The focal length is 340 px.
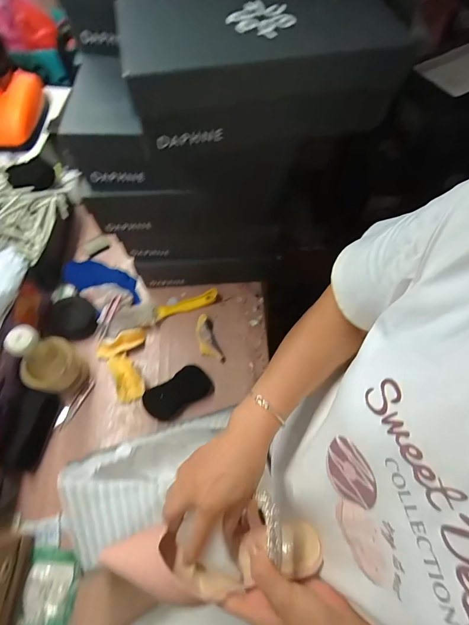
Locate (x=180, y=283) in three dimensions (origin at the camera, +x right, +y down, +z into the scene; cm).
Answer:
(-12.2, -6.5, 75.6)

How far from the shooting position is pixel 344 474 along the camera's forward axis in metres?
0.276

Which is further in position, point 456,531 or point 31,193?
point 31,193

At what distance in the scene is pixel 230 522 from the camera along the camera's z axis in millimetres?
356

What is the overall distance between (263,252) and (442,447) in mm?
514

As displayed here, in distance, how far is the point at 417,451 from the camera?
219 mm

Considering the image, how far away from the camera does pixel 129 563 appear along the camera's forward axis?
0.363 m

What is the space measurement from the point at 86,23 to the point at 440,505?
2.190 ft

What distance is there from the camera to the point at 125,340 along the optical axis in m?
0.674

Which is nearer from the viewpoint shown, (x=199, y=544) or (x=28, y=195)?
(x=199, y=544)

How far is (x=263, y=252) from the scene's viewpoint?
0.673 m

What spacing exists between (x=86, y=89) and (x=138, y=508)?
1.929ft

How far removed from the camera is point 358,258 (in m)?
0.342

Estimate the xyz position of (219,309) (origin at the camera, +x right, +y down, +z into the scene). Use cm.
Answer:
(-3.2, -0.6, 72.9)

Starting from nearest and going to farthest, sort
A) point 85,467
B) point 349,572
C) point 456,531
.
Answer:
point 456,531
point 349,572
point 85,467

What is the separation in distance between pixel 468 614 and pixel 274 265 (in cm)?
58.4

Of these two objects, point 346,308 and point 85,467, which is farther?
point 85,467

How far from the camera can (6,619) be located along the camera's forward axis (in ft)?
1.551

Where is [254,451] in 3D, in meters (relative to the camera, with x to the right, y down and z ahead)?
(0.021, 0.144, 0.347)

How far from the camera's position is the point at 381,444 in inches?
9.48

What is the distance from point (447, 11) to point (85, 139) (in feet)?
3.481

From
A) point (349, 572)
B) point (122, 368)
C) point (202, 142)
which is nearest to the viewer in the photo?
point (349, 572)

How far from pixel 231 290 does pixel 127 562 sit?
50.7 centimetres
